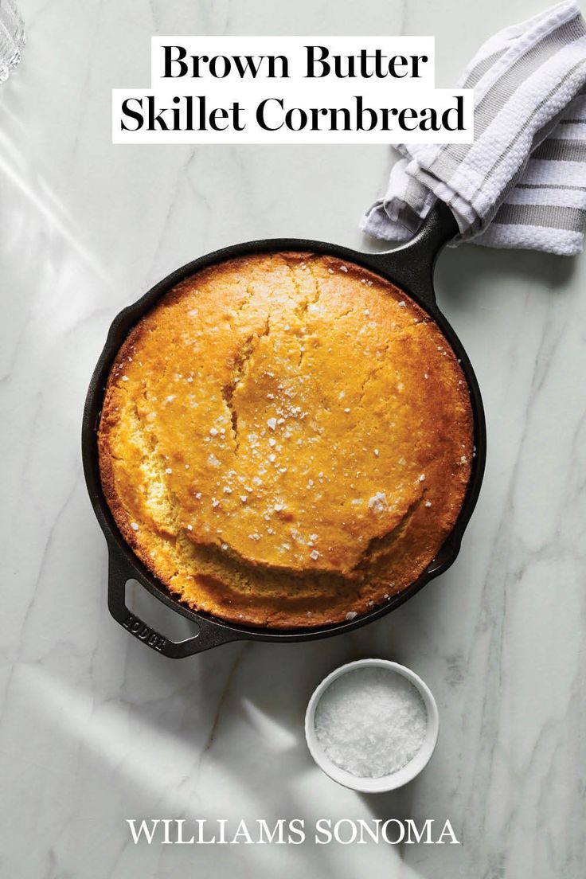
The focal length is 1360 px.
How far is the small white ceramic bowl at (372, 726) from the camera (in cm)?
88.6
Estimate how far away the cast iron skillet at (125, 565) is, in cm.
85.6
